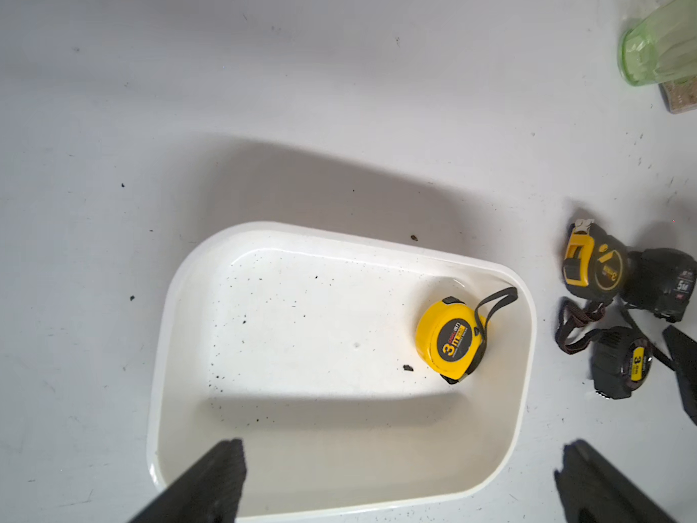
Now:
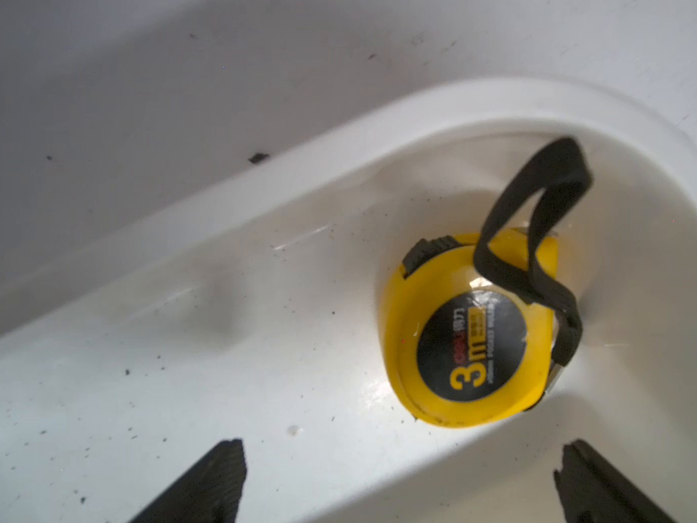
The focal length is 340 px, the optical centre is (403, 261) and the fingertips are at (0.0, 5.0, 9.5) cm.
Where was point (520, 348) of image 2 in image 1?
[466, 349]
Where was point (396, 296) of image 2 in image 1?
[438, 309]
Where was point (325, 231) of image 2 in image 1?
[420, 274]
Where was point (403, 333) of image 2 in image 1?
[437, 322]
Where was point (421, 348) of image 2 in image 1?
[441, 330]
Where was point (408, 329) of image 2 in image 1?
[439, 322]
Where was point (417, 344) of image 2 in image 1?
[441, 328]
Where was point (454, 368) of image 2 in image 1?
[446, 343]
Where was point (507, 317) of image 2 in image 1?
[468, 335]
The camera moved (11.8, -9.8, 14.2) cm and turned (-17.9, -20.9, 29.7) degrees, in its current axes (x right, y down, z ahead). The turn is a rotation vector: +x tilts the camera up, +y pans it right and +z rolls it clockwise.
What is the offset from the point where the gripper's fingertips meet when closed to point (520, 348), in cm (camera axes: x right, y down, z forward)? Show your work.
Match in image 1: (466, 349)
Lens distortion: small
Corrected for the turn = (466, 349) rotated by (17.9, 20.9, -29.7) degrees = (617, 166)
Disparity in y = 166 - 348 = -182 px
Pixels from centre = 166 - 261 = -95 px
Depth = (focal length * move down - pixels from centre * move ahead) / disparity = (340 * (-9.8) - (-95) * 14.2) / (-182) = (-3332 - (-1349)) / (-182) = -1983 / (-182) = 10.9 cm
Right of the camera ~ 3.8 cm
Down from the camera ~ 2.6 cm
From the fingertips = (right, down, depth) - fingertips = (3.8, 2.6, 10.9) - (0.0, 5.0, 9.5) = (3.8, -2.4, 1.4) cm
Between the fingers? no
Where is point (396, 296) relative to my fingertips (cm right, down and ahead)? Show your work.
Match in image 1: (438, 309)
Lens distortion: small
Corrected for the turn = (438, 309) rotated by (17.9, 20.9, -29.7) degrees = (565, 143)
Disparity in x = 565 - 396 = 169 px
Pixels from centre = 565 - 403 = 162 px
Depth = (focal length * move right - pixels from centre * move ahead) / disparity = (340 * 11.8 - 162 * 14.2) / 169 = (4012 - 2300.4) / 169 = 1711.6 / 169 = 10.1 cm
Right of the camera = (x - centre x) * depth / focal length = (396 - 403) * 10.1 / 340 = -0.2 cm
Down from the camera = (y - centre y) * depth / focal length = (296 - 261) * 10.1 / 340 = 1.0 cm
From the fingertips = (right, down, depth) - fingertips = (-0.2, 1.0, 10.1) - (0.0, 5.0, 9.5) = (-0.2, -4.0, 0.6) cm
Between the fingers? no
